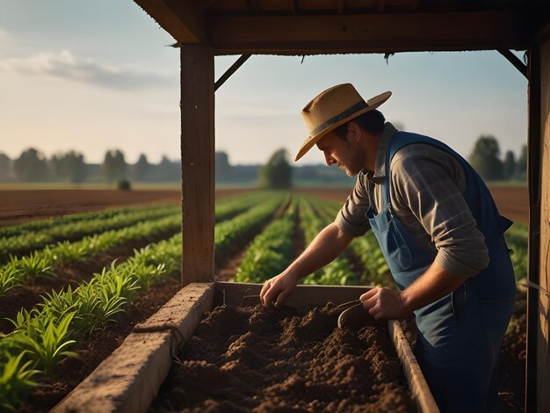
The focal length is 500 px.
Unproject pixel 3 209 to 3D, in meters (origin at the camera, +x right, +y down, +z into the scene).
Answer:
(-2.31, 0.03, 4.23)

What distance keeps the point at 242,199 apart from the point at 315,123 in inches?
1817

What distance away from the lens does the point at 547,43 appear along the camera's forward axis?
334cm

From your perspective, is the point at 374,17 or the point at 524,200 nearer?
the point at 374,17

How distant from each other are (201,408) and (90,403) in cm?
42

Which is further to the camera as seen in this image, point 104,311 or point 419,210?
point 104,311

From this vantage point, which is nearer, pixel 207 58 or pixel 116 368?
pixel 116 368

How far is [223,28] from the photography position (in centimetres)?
374

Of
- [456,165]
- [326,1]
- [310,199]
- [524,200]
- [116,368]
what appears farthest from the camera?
[310,199]

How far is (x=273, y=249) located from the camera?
11.7 m

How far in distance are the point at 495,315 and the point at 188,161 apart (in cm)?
232

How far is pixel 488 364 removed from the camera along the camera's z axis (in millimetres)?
2609

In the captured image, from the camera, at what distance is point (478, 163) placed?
74.6m

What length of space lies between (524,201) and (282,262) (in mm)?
38743

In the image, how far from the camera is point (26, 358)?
2652 millimetres

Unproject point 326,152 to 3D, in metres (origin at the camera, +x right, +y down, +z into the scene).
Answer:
(0.29, -0.30, 2.78)

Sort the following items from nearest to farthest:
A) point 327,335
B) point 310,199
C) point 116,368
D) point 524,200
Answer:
point 116,368 < point 327,335 < point 524,200 < point 310,199

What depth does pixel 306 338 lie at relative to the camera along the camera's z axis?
9.16ft

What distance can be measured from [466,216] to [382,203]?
58cm

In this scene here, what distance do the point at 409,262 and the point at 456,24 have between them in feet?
6.34

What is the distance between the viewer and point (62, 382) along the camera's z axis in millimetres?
2727

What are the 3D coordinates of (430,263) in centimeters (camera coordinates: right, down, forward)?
(81, 30, 259)

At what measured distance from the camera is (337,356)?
246 cm
